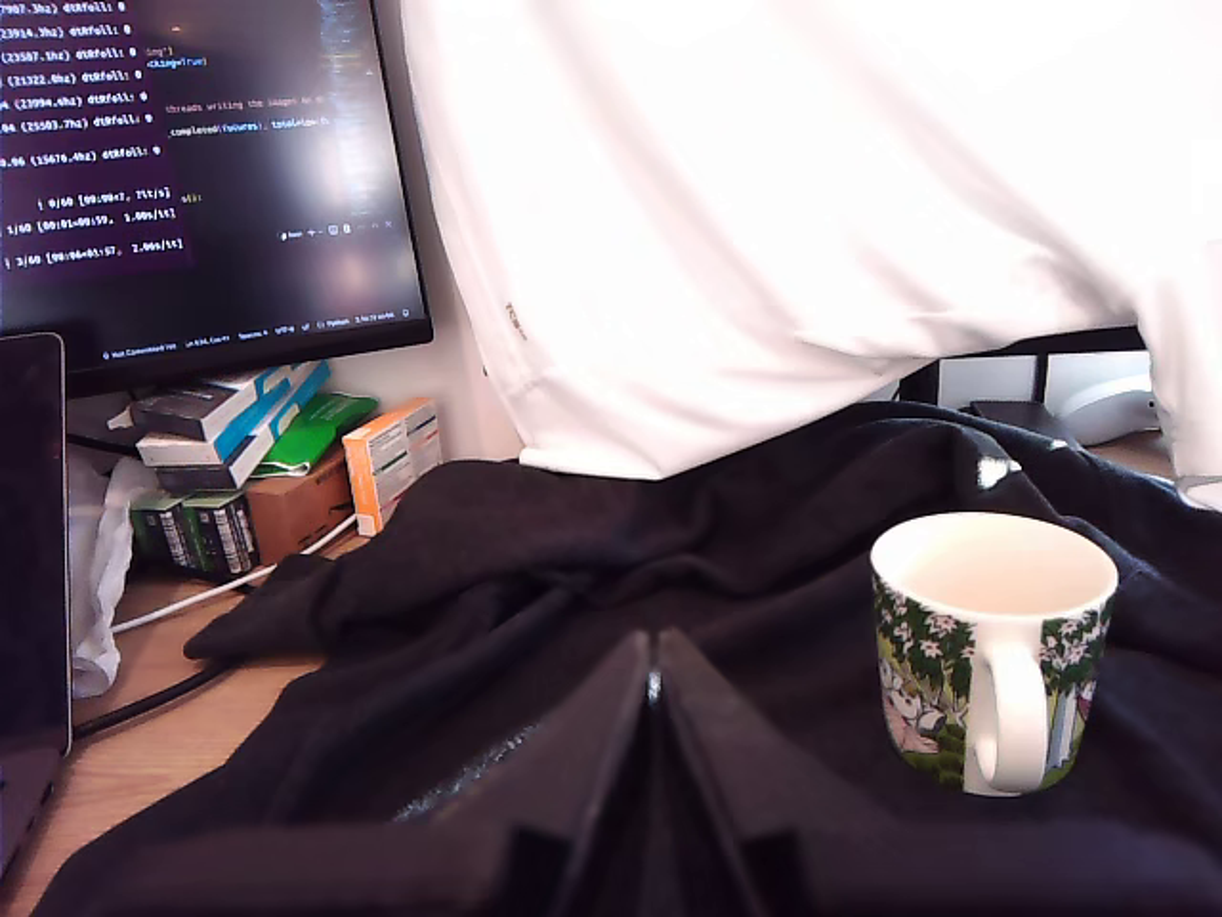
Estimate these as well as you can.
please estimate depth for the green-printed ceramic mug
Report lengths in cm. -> 27.4
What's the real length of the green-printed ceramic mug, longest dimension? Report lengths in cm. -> 10.5
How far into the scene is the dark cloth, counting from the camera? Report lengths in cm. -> 42.7
